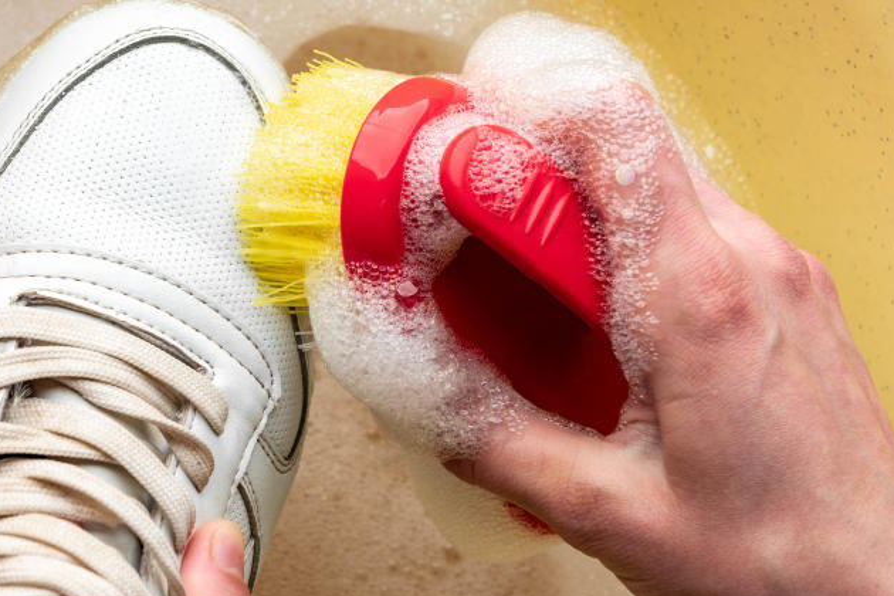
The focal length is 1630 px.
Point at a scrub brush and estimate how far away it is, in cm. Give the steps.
Position in the image: (477, 287)
Endpoints: (298, 74), (600, 432)
Size in pixels = sqrt((600 - 298)^2 + (432 - 74)^2) = 468 px
Real size: about 11.3 cm
Depth = focal length * real size / size in pixels = 1630 * 11.3 / 468 = 39.4 cm
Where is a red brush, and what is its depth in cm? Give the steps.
Position in the image: (503, 256)
Endpoints: (375, 105), (619, 415)
Size in pixels = sqrt((619 - 375)^2 + (415 - 105)^2) = 395 px
Real size: about 9.3 cm
Depth = focal length * real size / size in pixels = 1630 * 9.3 / 395 = 38.4 cm
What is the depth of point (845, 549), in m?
0.360
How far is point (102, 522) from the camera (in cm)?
37.8
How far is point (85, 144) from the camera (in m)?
0.415
